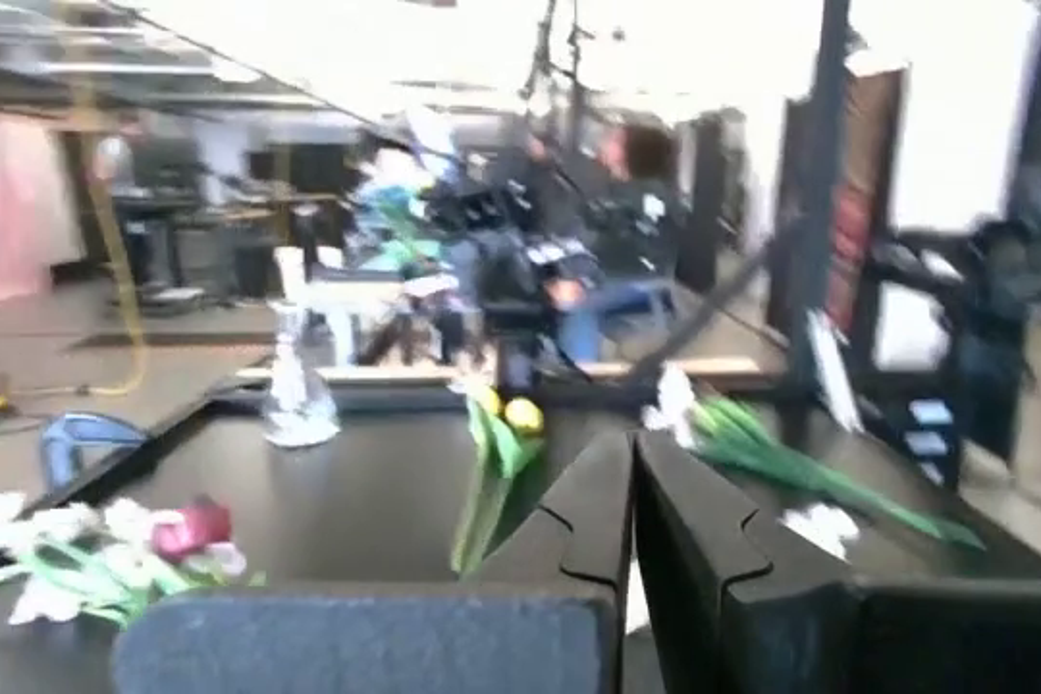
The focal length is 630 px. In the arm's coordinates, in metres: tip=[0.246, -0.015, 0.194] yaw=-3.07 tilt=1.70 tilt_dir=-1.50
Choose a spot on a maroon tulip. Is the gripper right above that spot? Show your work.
Maroon tulip: at (186, 536)
Going straight down, the gripper lands: below the image
Gap right in the image ≈ -0.265 m
Gap up in the image ≈ 0.262 m
Image right, in the arm's axes = (cos(yaw), sin(yaw)) = (cos(-3.07), sin(-3.07)) = (-0.997, -0.072)
Image up, in the arm's axes = (-sin(yaw), cos(yaw)) = (0.072, -0.997)
Move = gap right × image right + gap up × image up = -0.265 × (-0.997, -0.072) + 0.262 × (0.072, -0.997) = (0.283, -0.242) m
Target = tip + move = (0.246, -0.015) + (0.283, -0.242) = (0.529, -0.257) m
Length of the move = √(0.283² + (-0.242)²) = 0.372 m
Lined up (within 0.02 m)? 0.372 ≥ 0.02, so no
